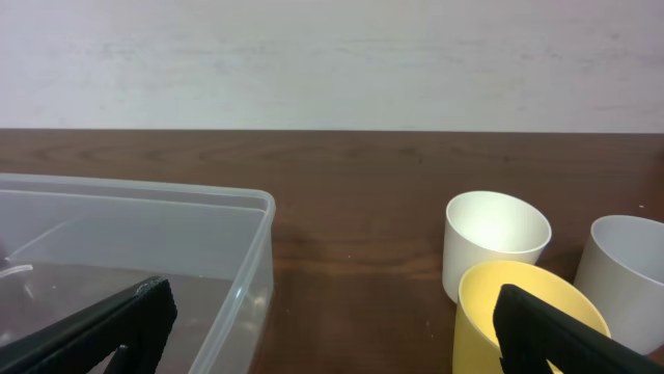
What's the fingertip-to-target distance if the target is the container seen at [98, 233]?
(A) 0.30 m
(B) 0.20 m
Answer: A
